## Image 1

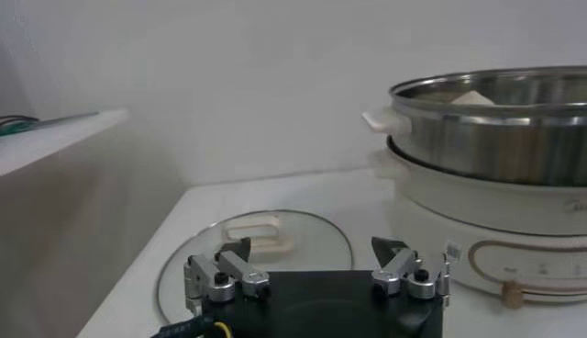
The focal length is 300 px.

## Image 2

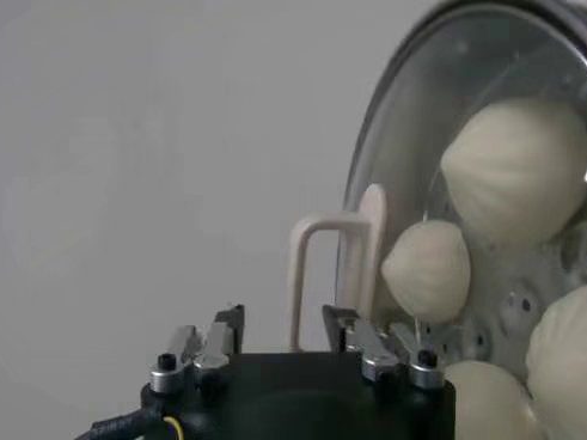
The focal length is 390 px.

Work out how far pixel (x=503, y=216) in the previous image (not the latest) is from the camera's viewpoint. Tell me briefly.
Roughly 0.301 m from the viewpoint.

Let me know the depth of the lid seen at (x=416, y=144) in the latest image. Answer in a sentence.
It's 0.302 m away.

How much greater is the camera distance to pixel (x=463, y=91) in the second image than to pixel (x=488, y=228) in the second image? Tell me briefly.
0.058 m.

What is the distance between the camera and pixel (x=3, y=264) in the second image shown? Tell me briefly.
Roughly 0.482 m from the viewpoint.

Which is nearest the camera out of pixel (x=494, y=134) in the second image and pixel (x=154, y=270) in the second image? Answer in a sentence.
The nearer one is pixel (x=494, y=134) in the second image.

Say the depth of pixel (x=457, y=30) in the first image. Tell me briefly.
Approximately 0.623 m.

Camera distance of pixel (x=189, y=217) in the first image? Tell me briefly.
About 0.596 m from the camera.

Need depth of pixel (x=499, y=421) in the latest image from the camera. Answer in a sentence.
It's 0.201 m away.

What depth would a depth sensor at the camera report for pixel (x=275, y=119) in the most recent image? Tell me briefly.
Approximately 0.506 m.

